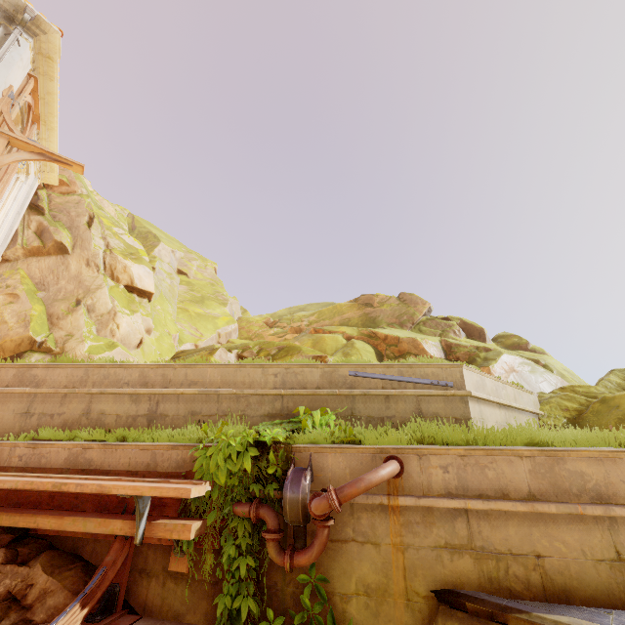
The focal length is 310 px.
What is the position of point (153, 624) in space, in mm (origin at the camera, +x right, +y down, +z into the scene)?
(-1853, 3643, 3648)

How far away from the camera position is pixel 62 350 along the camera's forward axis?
9.38 metres

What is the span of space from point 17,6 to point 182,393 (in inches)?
406

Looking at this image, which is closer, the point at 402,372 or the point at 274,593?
the point at 274,593

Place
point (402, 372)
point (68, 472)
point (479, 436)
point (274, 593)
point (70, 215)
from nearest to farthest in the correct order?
point (274, 593), point (479, 436), point (68, 472), point (402, 372), point (70, 215)

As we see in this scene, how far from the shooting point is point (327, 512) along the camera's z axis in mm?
3279

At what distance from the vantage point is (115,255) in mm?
12039

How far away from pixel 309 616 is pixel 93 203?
53.5 feet

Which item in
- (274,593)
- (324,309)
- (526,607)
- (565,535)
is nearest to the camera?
(526,607)

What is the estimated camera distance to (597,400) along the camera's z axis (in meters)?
8.27

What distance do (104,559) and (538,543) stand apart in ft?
17.4

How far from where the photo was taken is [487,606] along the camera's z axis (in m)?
2.97

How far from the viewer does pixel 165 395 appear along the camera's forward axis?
6281 mm

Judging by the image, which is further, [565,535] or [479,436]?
[479,436]

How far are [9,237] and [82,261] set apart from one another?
2.42 m

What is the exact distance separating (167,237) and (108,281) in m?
10.3

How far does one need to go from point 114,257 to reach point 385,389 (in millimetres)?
11364

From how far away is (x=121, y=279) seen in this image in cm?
1190

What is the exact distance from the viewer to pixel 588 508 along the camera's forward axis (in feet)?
10.5

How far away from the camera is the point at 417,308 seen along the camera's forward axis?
59.7ft

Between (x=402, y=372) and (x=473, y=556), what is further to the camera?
(x=402, y=372)

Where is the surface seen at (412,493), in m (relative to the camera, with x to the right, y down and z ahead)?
(1.18, 2.14, 3.69)

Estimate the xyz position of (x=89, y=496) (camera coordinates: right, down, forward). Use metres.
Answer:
(-3.24, 2.67, 4.53)
